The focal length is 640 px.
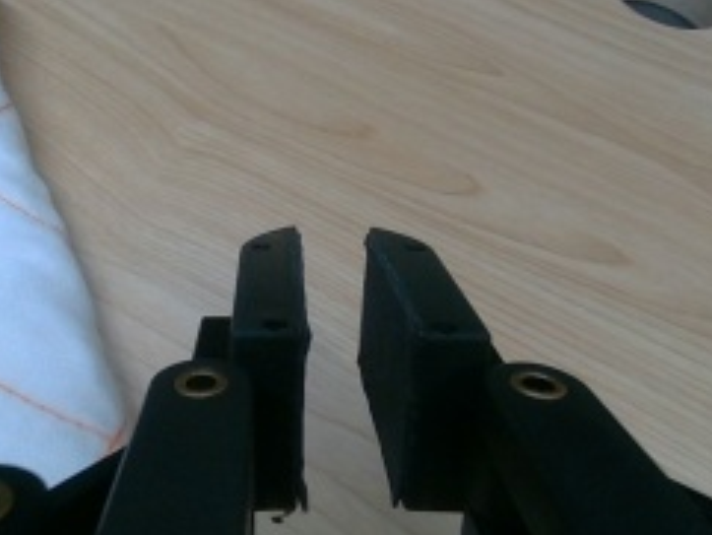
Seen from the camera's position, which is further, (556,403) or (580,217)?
(580,217)

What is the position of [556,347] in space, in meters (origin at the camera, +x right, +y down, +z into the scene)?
(0.055, 0.022, 0.190)

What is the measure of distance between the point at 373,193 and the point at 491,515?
0.481ft

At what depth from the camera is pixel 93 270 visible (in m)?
0.179

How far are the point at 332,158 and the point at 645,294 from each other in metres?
0.106

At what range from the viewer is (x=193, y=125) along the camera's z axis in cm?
21.9

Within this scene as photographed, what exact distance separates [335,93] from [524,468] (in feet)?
0.643

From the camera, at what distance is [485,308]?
0.194 m

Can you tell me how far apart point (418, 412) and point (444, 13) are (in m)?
0.239

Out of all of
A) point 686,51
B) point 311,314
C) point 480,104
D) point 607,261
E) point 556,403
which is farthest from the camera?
point 686,51

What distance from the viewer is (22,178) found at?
18.1cm

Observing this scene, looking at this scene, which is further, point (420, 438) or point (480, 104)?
point (480, 104)

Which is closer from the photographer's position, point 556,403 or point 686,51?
point 556,403

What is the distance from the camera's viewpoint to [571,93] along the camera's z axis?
0.259 metres

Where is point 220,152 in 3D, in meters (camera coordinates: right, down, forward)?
(-0.046, -0.039, 0.214)

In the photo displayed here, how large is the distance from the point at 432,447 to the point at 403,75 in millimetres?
196

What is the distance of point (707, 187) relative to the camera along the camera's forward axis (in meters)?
0.239

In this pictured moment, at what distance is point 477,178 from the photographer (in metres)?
0.224

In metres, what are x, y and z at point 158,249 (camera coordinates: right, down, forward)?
(-0.059, -0.005, 0.187)

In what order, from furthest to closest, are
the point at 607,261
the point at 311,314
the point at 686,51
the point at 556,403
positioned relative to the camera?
1. the point at 686,51
2. the point at 607,261
3. the point at 311,314
4. the point at 556,403

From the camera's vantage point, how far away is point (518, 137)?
24.0cm

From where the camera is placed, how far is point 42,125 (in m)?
0.208

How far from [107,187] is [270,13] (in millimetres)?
113
